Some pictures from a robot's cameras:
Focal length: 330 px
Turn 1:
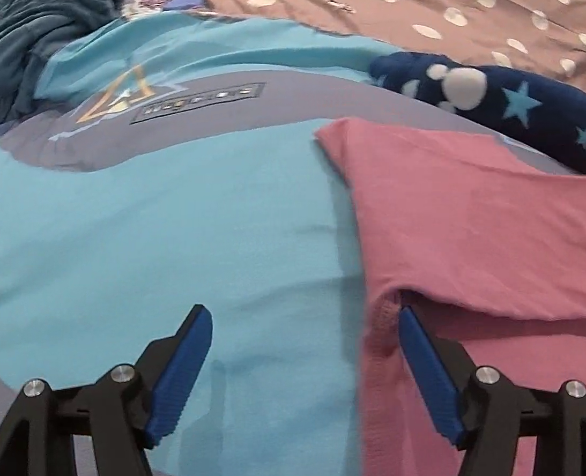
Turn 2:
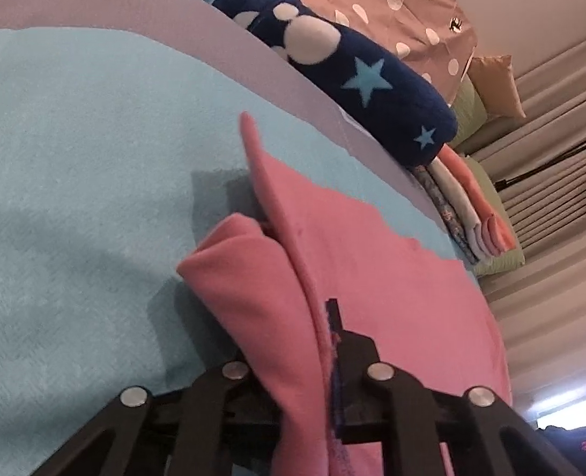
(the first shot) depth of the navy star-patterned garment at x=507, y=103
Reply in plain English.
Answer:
The camera's distance to the navy star-patterned garment at x=507, y=103 comes out to 32.0 cm.
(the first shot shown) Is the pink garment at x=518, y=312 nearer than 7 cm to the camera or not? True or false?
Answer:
false
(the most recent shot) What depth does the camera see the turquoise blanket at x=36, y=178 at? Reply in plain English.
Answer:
From where the picture was taken, the turquoise blanket at x=36, y=178 is about 7.7 cm away.
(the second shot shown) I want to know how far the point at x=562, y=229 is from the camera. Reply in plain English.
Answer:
The camera sees the point at x=562, y=229 at a depth of 107.7 cm.
